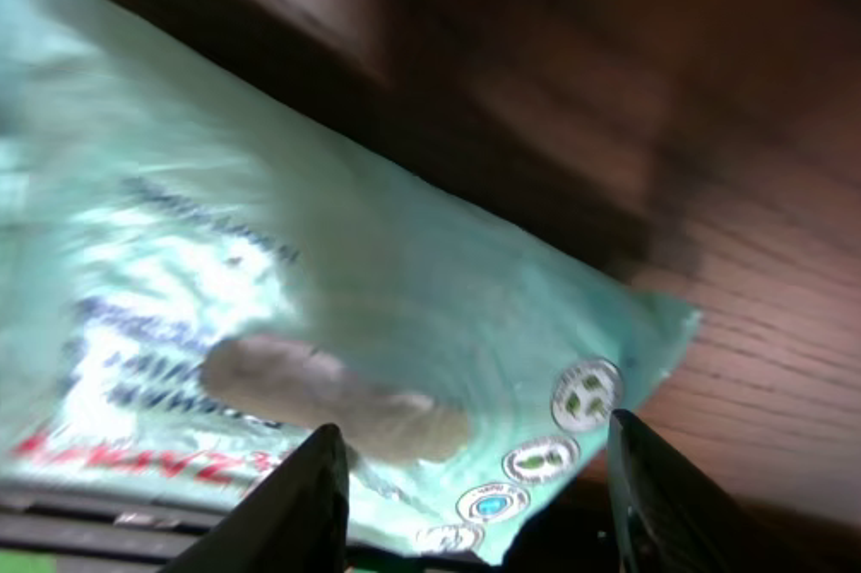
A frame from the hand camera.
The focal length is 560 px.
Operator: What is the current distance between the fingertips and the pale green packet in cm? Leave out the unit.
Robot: 6.0
